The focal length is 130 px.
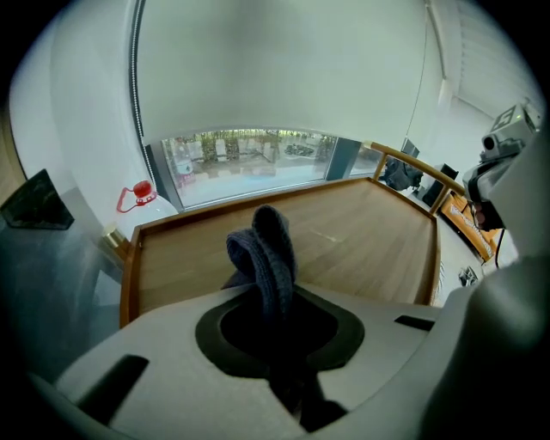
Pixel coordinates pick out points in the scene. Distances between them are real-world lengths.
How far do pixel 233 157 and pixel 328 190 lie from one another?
479 millimetres

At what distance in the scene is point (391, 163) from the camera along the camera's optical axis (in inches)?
40.99

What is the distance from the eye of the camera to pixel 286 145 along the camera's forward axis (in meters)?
0.640

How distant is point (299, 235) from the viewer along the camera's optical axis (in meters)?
0.185

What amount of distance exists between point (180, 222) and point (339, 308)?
210mm

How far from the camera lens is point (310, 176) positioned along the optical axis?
2.769 ft

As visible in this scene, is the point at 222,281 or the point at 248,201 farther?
the point at 248,201

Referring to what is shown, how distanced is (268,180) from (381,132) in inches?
30.87

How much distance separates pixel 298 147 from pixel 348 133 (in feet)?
0.911

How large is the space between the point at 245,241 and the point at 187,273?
94mm

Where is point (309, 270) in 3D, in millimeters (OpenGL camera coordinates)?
(41, -64, -145)

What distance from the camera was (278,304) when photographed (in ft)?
0.237

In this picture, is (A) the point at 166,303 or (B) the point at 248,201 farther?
(B) the point at 248,201

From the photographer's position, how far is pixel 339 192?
0.996 ft

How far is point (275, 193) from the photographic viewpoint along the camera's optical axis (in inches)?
9.54

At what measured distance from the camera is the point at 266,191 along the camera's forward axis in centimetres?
70.8

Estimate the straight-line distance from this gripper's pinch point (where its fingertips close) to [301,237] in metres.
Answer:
0.081

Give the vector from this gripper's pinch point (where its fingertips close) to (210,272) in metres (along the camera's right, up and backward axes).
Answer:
(-0.078, -0.008, -0.016)

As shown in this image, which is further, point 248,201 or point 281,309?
point 248,201

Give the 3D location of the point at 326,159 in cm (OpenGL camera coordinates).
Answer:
(34.7, 38.2, -79.2)

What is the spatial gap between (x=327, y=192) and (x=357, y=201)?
0.077 meters

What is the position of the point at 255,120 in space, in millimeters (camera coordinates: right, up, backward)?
(-53, 263, -307)

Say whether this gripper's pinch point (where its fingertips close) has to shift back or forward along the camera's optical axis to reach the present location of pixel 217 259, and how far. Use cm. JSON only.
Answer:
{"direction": "forward", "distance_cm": 2.9}

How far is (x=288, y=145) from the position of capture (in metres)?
0.644

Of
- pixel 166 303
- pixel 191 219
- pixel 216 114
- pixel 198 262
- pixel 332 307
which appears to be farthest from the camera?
pixel 216 114

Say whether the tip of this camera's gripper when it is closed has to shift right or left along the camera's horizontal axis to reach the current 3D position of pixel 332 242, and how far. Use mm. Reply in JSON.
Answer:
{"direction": "right", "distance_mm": 76}

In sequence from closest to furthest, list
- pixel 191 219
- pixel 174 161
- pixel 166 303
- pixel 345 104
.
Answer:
pixel 166 303
pixel 191 219
pixel 345 104
pixel 174 161
